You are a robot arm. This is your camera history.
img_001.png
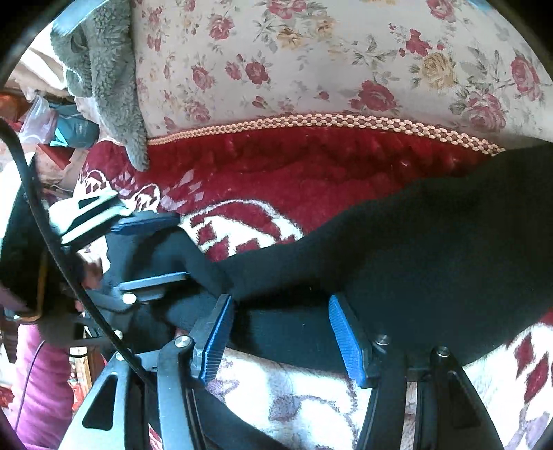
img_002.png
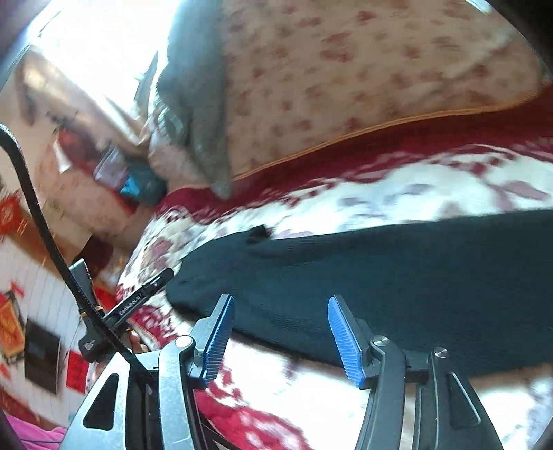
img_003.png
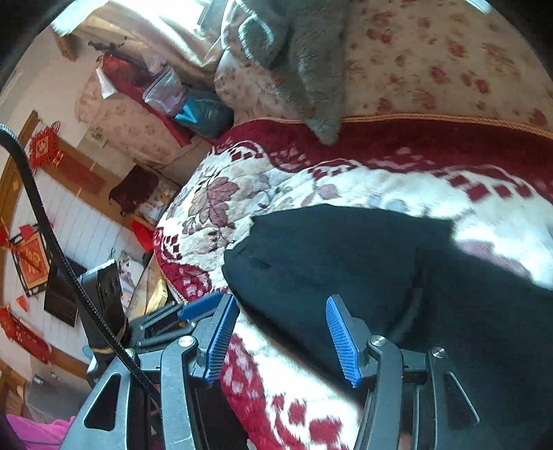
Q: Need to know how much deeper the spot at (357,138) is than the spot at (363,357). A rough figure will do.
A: Roughly 26 centimetres
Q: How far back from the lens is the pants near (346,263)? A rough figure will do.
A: Roughly 19 centimetres
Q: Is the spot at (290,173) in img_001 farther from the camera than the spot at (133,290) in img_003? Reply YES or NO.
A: NO
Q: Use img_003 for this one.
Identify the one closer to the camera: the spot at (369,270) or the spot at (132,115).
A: The spot at (369,270)
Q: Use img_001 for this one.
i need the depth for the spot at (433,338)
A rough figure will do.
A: Roughly 8 centimetres
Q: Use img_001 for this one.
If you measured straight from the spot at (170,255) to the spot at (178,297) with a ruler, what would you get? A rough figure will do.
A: Roughly 3 centimetres
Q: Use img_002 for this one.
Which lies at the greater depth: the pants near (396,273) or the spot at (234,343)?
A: The spot at (234,343)
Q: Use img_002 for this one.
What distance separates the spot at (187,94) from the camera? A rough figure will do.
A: Roughly 43 centimetres
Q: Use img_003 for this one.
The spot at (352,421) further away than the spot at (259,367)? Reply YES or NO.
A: NO
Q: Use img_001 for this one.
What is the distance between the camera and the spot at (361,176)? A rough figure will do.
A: Roughly 14 centimetres
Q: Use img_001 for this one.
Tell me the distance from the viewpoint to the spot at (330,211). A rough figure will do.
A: Roughly 14 centimetres
